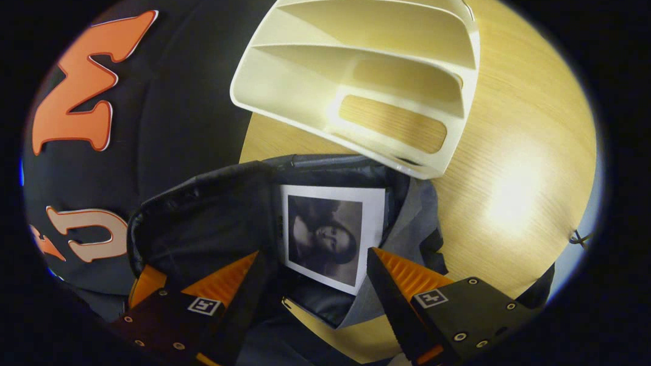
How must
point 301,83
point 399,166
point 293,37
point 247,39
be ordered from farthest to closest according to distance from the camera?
point 247,39
point 301,83
point 293,37
point 399,166

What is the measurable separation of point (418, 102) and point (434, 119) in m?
0.035

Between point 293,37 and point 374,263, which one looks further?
point 293,37

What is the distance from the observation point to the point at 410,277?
0.100 meters

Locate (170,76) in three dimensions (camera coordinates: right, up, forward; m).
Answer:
(-0.329, 0.262, 0.256)

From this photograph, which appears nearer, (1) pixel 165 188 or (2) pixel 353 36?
(2) pixel 353 36

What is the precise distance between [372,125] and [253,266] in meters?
0.259

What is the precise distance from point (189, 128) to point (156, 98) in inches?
5.15

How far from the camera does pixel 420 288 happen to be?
87mm

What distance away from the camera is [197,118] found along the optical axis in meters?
0.377

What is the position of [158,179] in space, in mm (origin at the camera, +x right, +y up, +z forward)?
(-413, 4, 354)

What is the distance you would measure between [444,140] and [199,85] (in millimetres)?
505

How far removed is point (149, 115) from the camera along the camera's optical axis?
0.866ft

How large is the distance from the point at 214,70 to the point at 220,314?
518mm

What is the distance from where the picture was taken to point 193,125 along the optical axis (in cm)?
37.7

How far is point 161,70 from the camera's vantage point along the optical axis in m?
0.228

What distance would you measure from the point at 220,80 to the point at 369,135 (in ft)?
1.292

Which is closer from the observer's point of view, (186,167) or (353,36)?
(353,36)

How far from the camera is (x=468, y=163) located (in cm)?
21.6

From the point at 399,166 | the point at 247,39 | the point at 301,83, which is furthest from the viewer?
the point at 247,39

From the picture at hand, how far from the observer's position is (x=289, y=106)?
10.13 inches

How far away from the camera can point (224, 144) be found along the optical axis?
48.4 centimetres

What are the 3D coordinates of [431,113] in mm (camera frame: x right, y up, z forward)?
(147, 104, 220)
